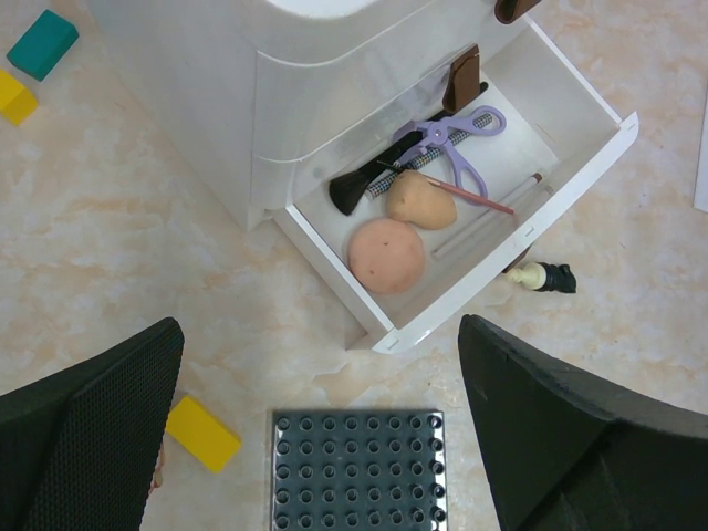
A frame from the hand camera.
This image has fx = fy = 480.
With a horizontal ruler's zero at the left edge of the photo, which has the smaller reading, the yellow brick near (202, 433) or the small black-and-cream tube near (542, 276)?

the yellow brick

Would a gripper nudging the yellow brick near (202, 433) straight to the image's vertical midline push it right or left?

right

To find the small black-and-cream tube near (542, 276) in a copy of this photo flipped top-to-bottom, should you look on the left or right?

right

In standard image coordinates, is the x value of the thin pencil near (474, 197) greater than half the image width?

yes

